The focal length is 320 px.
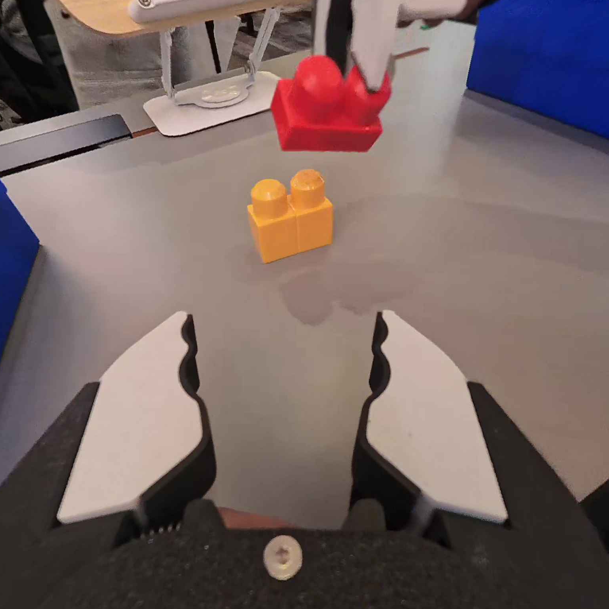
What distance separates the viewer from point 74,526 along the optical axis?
0.168 ft

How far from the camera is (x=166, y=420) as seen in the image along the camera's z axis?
0.239 ft

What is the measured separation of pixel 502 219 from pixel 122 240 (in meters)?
0.349

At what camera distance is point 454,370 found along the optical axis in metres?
0.093

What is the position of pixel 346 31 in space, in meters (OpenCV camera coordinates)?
(0.026, -0.174, 0.226)

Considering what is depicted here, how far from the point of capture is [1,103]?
2.127m

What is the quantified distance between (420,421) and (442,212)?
0.276 metres

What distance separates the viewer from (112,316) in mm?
245

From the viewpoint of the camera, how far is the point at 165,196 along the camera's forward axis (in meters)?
0.357

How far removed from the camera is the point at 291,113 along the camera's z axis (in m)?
0.187

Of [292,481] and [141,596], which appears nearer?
[141,596]

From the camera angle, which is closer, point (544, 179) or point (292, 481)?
point (292, 481)

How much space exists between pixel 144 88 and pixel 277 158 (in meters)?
0.930

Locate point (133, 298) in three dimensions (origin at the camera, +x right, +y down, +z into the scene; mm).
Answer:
(-141, -4, 257)

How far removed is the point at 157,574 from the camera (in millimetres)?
42

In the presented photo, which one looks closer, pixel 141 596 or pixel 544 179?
pixel 141 596

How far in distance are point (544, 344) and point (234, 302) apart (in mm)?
213
